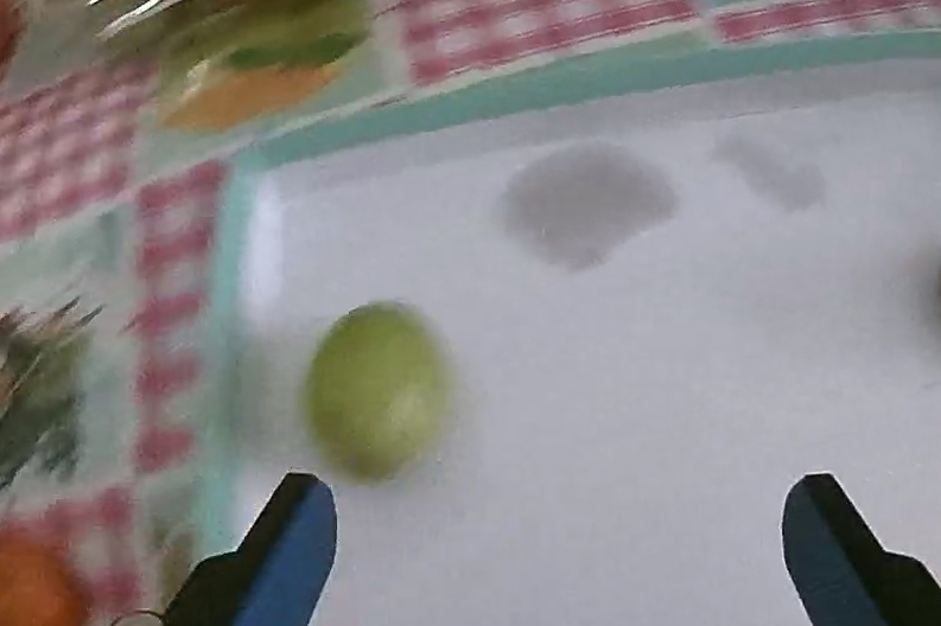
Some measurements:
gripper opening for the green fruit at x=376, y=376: 4.1 cm
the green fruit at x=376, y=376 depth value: 18.1 cm
